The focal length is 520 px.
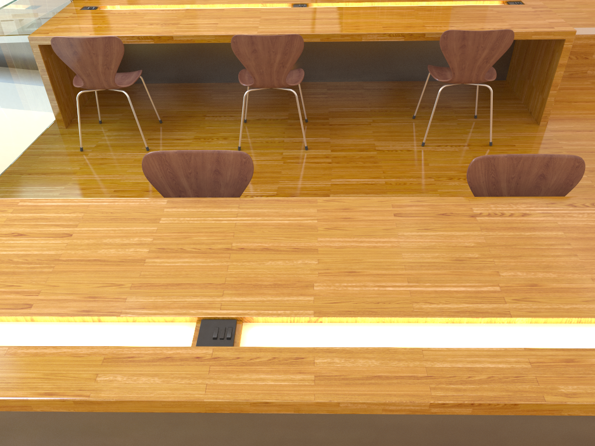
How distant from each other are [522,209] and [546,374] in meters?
0.63

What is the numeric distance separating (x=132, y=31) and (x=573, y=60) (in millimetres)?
3122

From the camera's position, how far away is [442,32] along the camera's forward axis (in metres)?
2.96

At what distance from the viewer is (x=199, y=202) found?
1.69 metres

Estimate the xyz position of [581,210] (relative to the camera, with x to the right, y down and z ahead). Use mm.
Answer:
(895, -39, 1625)

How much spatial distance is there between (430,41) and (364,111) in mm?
767

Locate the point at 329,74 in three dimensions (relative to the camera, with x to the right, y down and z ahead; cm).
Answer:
(24, -112, 388)

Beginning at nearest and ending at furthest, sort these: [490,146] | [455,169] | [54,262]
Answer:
1. [54,262]
2. [455,169]
3. [490,146]

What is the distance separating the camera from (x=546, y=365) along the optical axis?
1175 mm

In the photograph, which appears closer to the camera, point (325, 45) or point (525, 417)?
point (525, 417)

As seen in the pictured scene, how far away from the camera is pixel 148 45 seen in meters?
3.78

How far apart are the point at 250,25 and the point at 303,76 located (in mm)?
480

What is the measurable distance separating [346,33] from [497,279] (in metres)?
2.03

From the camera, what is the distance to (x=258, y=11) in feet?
10.9

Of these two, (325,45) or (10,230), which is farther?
(325,45)

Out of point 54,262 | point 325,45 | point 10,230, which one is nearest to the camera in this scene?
point 54,262

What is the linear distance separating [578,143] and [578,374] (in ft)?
7.89

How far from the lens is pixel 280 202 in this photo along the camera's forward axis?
66.4 inches

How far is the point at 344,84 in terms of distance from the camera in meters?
3.88

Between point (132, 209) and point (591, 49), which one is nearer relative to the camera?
point (132, 209)

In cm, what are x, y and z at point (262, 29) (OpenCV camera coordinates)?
(-20, -114, 305)

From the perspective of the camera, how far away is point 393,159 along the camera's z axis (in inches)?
119

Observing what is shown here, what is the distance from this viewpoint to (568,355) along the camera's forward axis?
1.20m
